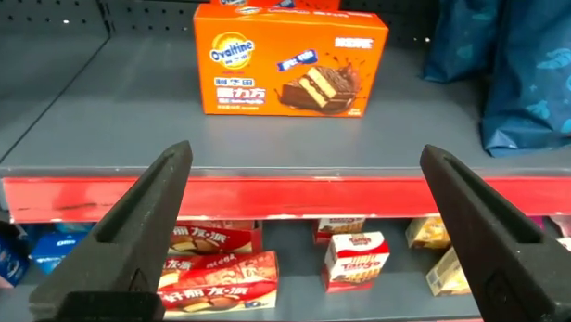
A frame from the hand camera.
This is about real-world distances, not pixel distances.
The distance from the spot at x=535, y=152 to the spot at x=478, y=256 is 31 cm.
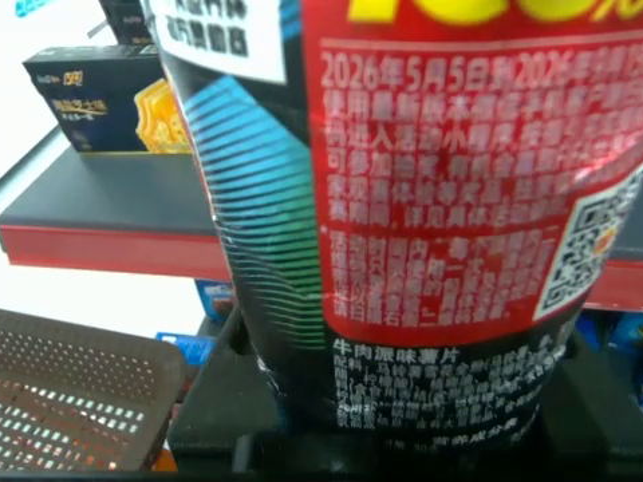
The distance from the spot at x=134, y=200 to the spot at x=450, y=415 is 39 cm.
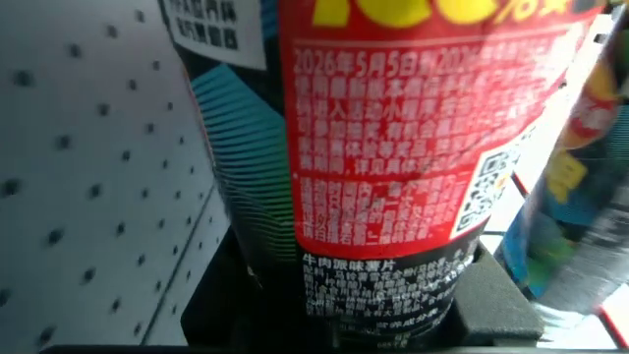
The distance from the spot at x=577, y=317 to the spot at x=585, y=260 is 5 cm.
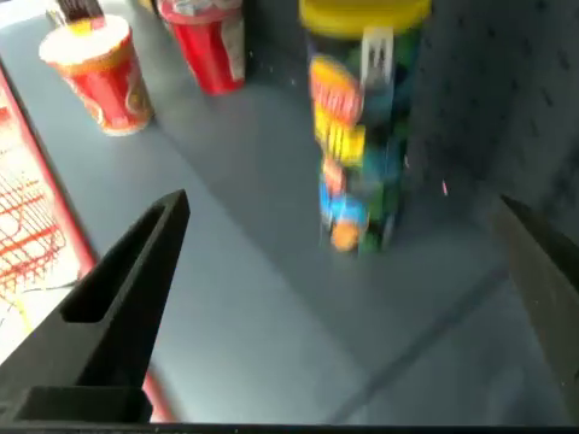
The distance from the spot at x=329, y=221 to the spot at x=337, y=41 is 17 cm.
